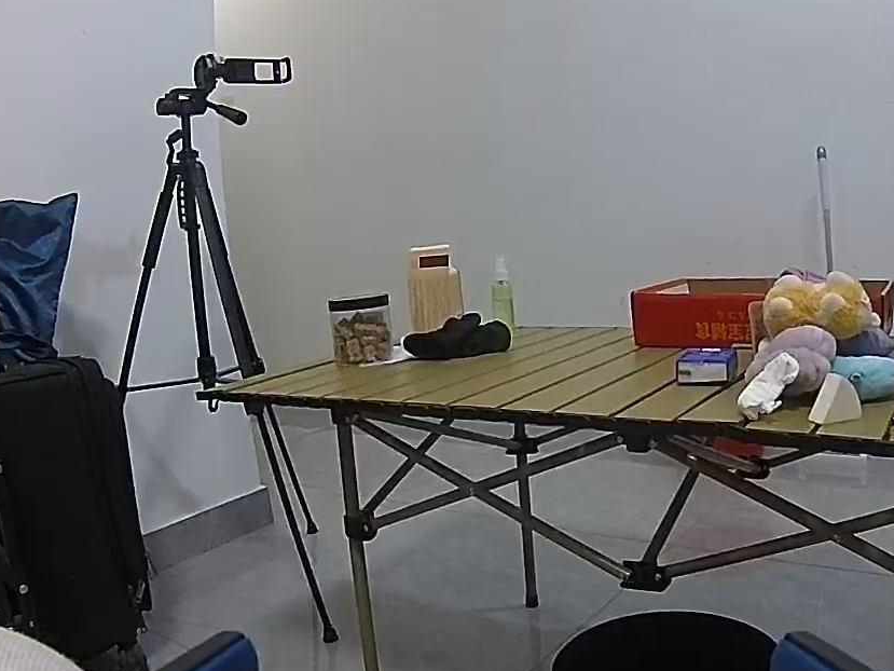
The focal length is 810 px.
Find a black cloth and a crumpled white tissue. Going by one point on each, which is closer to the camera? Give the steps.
Black cloth: at (456, 340), depth ≈ 107.0 cm
Crumpled white tissue: at (769, 383), depth ≈ 66.6 cm
Depths: 66.6 < 107.0
Closer: crumpled white tissue
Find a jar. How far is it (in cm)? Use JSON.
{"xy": [359, 329], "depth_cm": 108.8}
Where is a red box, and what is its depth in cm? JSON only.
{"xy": [697, 307], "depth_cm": 99.4}
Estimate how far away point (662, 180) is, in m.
2.25
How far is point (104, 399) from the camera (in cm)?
117.8
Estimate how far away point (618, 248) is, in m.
2.40
